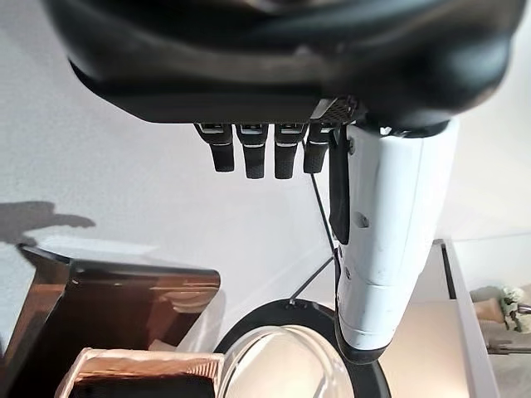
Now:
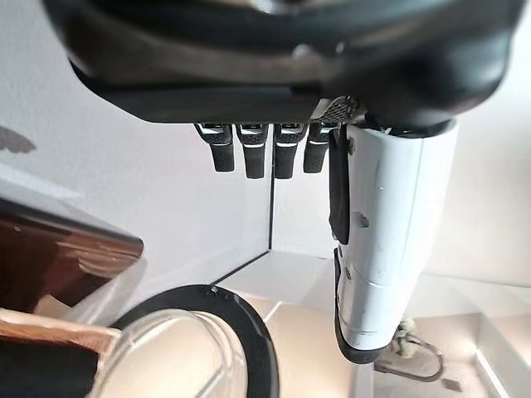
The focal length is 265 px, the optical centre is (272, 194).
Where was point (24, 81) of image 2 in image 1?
[90, 165]
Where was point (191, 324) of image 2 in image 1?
[282, 338]
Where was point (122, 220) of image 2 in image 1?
[195, 260]
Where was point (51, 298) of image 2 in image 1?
[158, 342]
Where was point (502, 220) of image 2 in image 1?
out of view
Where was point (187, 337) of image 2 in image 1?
[282, 352]
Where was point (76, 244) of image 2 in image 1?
[166, 286]
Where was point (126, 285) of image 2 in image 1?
[214, 317]
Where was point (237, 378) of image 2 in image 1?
[342, 386]
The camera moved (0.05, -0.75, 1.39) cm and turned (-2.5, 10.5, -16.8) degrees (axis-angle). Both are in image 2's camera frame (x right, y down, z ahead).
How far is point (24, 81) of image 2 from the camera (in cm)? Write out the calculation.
Match in image 1: (90, 165)
Lens distortion: small
With the camera's turn undone = (90, 165) rotated by (2.5, -10.5, 16.8) degrees = (27, 79)
Shift in x = 27 - 24 = 3 px, too small to triangulate
Estimated depth ≈ 60.9 cm
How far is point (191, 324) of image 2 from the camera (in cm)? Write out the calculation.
Match in image 1: (282, 338)
Lens distortion: small
With the camera's turn undone = (282, 338) rotated by (2.5, -10.5, 16.8) degrees = (193, 316)
Shift in y = 316 - 324 = -8 px, too small to triangulate
Estimated depth ≈ 48.5 cm
